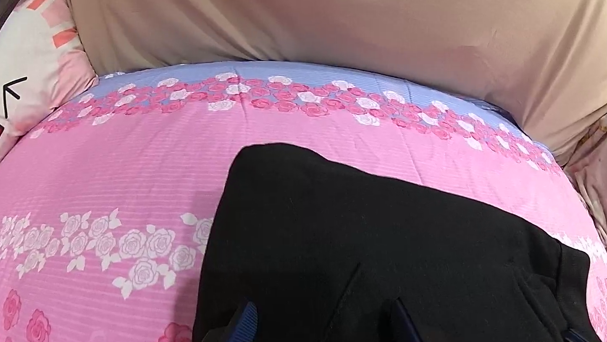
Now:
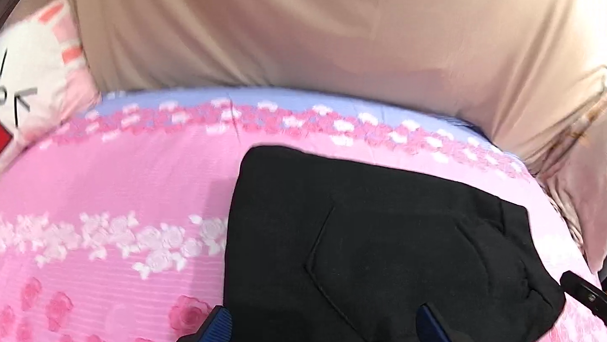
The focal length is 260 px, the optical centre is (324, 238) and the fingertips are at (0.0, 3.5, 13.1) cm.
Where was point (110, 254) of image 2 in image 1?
[88, 264]
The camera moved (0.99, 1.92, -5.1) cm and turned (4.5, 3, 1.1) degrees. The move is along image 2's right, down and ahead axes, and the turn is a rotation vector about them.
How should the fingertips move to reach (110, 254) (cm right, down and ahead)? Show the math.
Same point in image 1: (88, 264)
Lens distortion: too large to triangulate
Depth by eye ~ 17.1 cm
Right of the camera ~ -19.0 cm
Down from the camera ~ 1.4 cm
From the fingertips = (right, down, depth) - fingertips = (-19.0, 1.4, 17.1) - (0.0, 3.5, 13.1) = (-19.0, -2.1, 4.0) cm
Is that point where the fingertips would close? no
